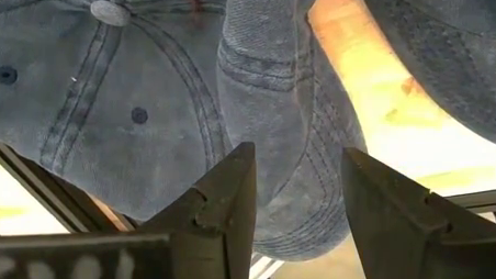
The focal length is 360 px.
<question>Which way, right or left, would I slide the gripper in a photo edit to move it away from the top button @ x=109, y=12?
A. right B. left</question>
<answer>A</answer>
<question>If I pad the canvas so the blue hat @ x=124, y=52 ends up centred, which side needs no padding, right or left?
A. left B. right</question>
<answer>B</answer>
